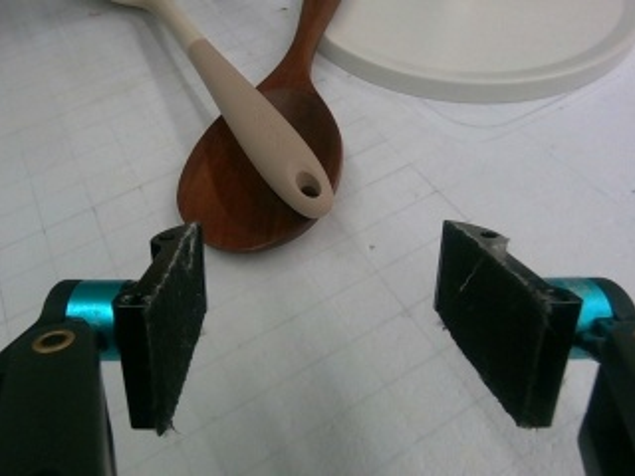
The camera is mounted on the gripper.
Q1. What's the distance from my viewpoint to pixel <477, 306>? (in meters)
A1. approx. 0.090 m

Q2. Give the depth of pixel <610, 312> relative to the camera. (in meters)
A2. approx. 0.076 m

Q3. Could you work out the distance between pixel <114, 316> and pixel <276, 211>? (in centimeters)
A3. approx. 11.5 cm

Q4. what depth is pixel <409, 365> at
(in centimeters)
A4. approx. 15.7 cm

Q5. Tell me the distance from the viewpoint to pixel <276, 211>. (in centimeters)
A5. approx. 17.7 cm

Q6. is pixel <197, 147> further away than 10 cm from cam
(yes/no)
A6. yes

